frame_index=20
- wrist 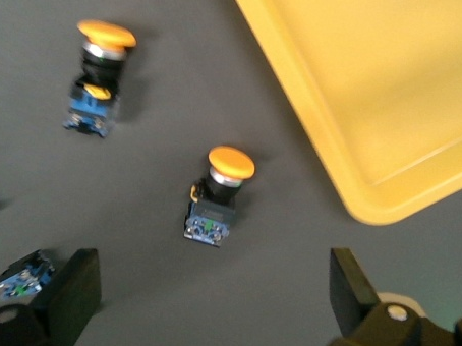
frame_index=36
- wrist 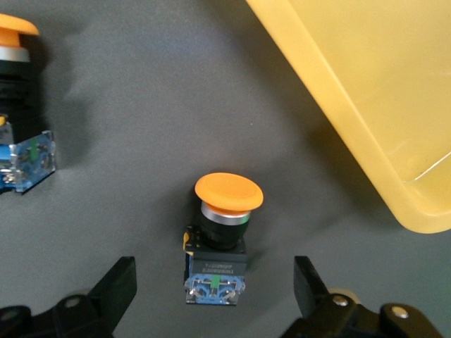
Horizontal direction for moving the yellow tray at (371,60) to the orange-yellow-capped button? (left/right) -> left
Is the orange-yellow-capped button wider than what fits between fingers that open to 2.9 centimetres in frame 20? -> yes
